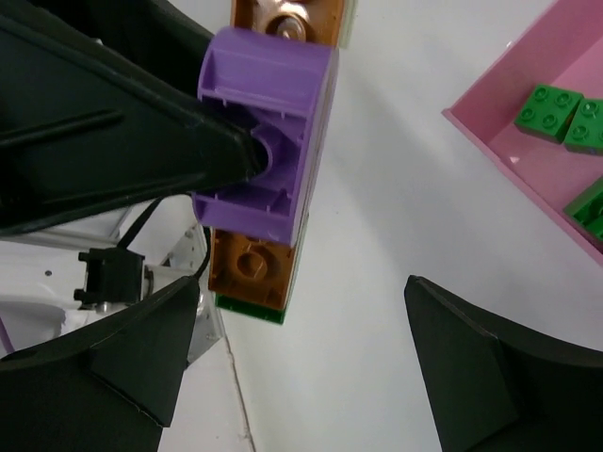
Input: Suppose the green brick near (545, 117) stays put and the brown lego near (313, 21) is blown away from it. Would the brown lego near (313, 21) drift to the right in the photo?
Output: No
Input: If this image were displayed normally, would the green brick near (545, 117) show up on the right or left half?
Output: Right
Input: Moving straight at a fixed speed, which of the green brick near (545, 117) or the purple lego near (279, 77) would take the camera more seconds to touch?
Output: The green brick
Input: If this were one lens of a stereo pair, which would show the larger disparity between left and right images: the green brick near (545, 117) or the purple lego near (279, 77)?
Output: The purple lego
